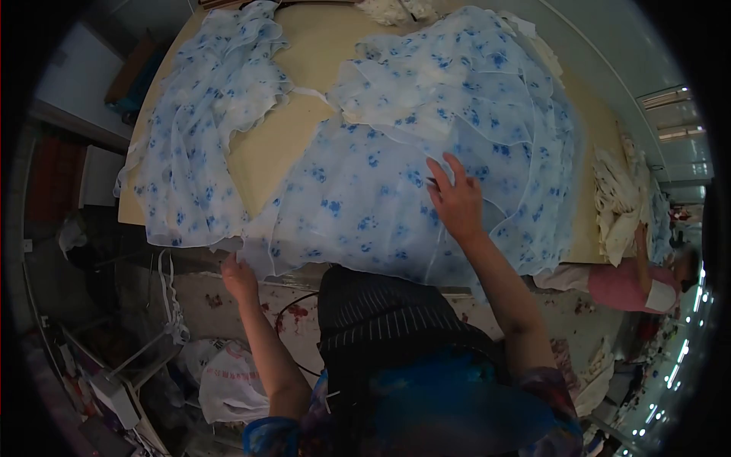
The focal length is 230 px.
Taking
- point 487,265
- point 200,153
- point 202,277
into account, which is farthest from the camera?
point 202,277

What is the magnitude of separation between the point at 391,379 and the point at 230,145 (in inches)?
25.40

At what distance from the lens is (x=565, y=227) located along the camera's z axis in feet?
1.896

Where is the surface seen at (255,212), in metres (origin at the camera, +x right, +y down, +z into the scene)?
(-0.263, -0.062, 0.530)

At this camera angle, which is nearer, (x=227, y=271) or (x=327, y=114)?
(x=227, y=271)

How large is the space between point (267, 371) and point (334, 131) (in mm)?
555

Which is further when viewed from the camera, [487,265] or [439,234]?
[439,234]

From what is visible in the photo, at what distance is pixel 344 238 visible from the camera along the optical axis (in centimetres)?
51.5

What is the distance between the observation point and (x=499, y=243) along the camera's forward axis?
1.622 feet

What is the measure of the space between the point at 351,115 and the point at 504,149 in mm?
365

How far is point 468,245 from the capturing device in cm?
38.4

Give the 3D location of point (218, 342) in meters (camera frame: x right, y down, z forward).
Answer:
(-0.917, 0.662, 1.167)

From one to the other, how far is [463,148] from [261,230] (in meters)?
0.504

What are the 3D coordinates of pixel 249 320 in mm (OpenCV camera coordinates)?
(-224, 162, 400)

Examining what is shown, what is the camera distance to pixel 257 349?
0.382m

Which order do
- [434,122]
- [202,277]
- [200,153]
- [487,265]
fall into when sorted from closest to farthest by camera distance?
[487,265]
[434,122]
[200,153]
[202,277]

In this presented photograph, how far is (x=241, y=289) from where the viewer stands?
16.56 inches

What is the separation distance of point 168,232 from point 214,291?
853 mm

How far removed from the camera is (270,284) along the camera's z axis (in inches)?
49.45

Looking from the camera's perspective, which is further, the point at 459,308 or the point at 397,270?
the point at 459,308

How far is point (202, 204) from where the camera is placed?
1.701 feet

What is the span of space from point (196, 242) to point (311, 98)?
0.511 metres

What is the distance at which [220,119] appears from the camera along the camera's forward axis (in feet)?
1.630
